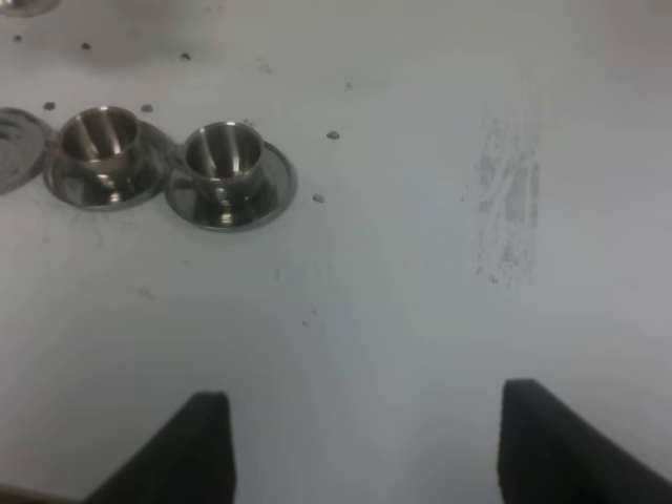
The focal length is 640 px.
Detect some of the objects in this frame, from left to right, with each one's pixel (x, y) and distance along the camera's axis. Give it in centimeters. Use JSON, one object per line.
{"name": "round metal saucer", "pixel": [23, 139], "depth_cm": 49.4}
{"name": "round metal saucer", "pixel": [68, 185], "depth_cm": 46.9}
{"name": "metal cup", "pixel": [103, 143], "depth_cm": 47.4}
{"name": "metal cup", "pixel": [223, 161], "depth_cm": 46.7}
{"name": "round metal saucer", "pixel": [278, 189], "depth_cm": 47.5}

